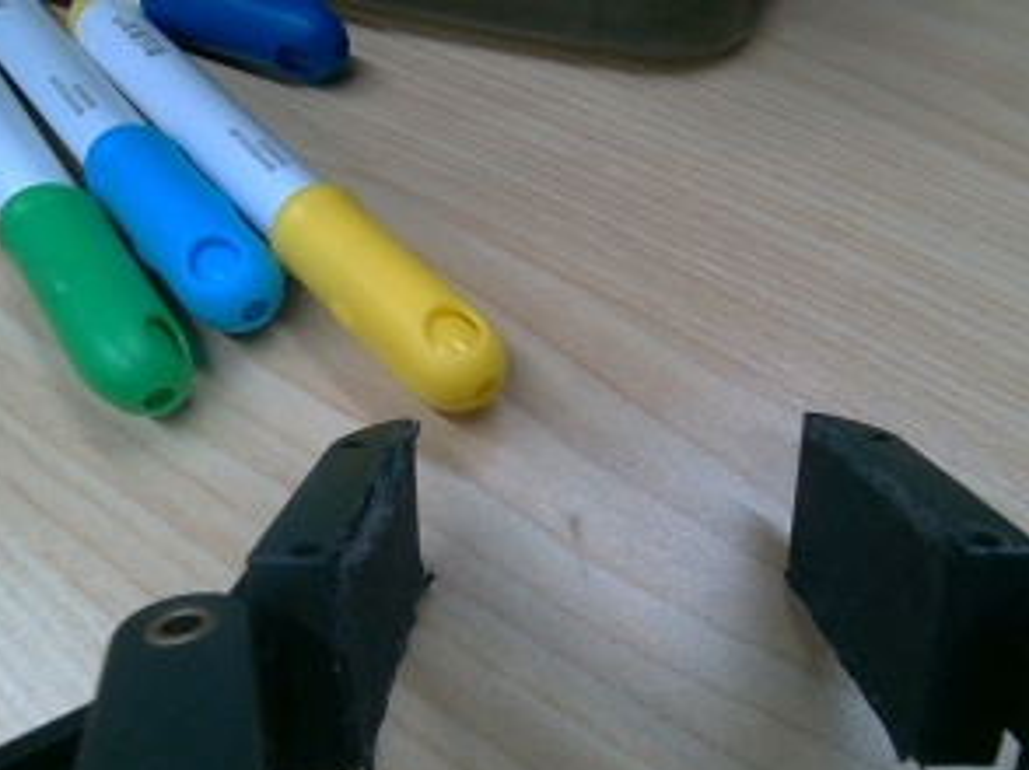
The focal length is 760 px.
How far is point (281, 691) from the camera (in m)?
0.067
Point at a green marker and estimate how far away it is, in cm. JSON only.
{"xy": [120, 334], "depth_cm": 11.3}
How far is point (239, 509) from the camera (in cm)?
11.4
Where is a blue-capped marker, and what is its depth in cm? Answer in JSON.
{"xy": [194, 236], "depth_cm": 12.3}
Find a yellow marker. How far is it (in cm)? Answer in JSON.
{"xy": [393, 302], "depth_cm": 11.5}
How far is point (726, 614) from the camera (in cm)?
10.5
